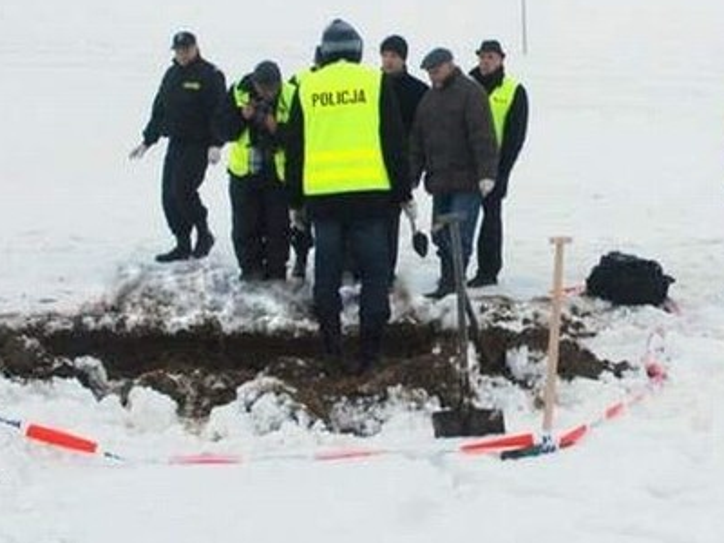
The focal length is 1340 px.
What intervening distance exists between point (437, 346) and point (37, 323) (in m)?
2.39

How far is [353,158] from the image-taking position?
6974mm

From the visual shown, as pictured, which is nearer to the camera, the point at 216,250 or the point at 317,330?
the point at 317,330

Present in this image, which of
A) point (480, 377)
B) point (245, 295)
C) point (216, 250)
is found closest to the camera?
point (480, 377)

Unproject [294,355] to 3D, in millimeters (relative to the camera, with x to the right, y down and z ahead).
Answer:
(-393, 487, 7775)

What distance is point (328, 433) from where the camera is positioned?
607cm

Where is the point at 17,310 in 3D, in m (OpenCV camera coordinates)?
(-2.23, 0.25, 8.60)

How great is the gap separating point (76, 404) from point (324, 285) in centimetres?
154

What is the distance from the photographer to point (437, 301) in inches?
331

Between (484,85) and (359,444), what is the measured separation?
168 inches

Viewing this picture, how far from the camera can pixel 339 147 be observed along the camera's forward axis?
698 centimetres

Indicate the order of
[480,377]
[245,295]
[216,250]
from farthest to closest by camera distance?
[216,250] > [245,295] > [480,377]

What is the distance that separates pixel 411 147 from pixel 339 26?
6.74ft

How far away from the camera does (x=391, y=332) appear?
26.1 feet

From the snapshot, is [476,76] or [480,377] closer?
[480,377]

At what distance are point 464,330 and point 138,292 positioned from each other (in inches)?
110

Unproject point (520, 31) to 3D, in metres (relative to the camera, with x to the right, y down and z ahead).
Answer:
(4.57, -6.93, 39.04)

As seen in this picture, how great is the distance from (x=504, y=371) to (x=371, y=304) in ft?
2.57

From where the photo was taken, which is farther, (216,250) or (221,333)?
(216,250)

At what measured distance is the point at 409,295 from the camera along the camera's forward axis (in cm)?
864

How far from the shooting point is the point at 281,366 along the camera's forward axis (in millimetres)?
6925

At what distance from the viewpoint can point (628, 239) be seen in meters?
11.8

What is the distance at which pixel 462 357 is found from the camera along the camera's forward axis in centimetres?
640
